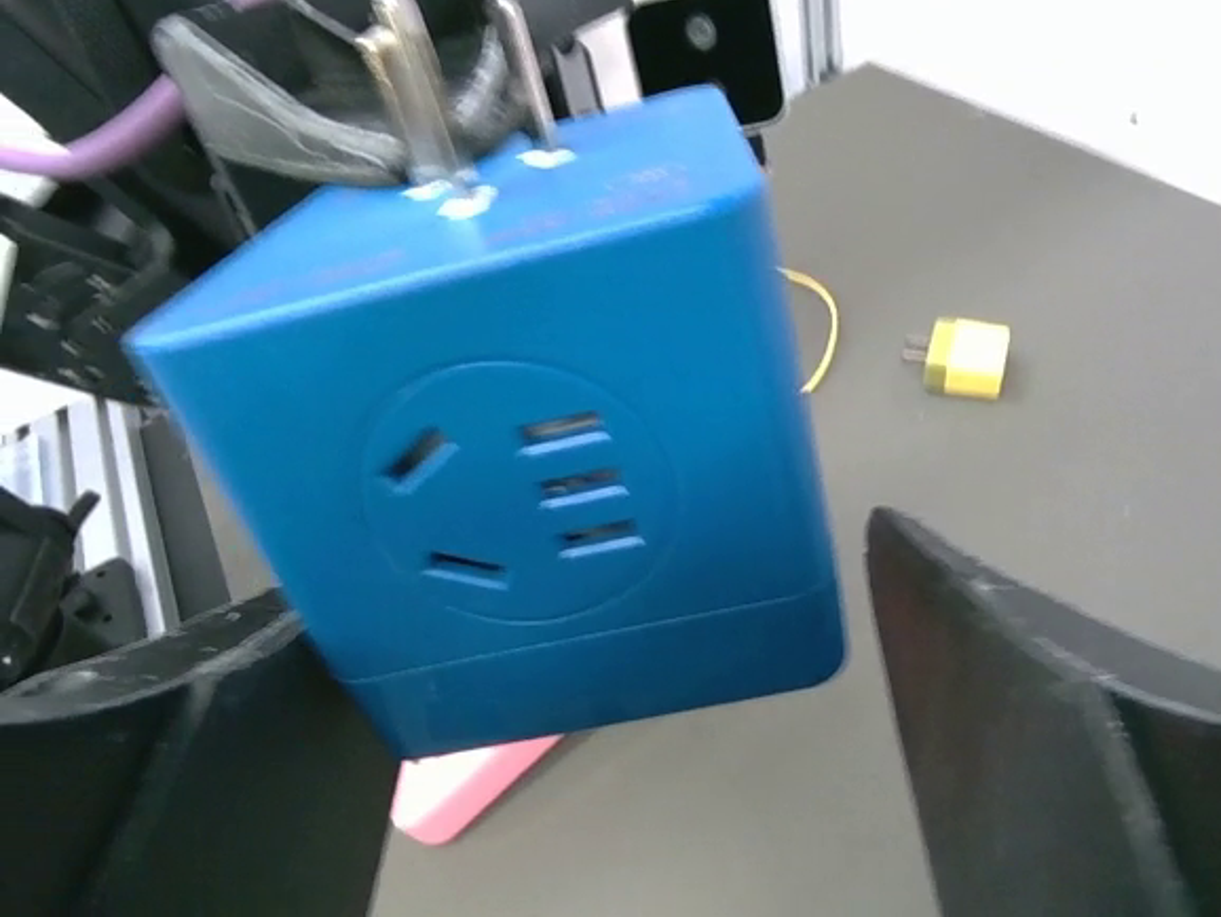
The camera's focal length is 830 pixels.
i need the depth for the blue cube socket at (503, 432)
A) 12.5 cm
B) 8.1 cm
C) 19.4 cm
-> B
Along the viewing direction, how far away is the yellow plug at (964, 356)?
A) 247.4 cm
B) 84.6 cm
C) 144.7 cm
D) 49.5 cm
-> D
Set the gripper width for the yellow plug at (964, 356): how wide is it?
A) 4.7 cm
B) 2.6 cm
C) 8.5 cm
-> A
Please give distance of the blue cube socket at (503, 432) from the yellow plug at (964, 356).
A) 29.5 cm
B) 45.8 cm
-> B
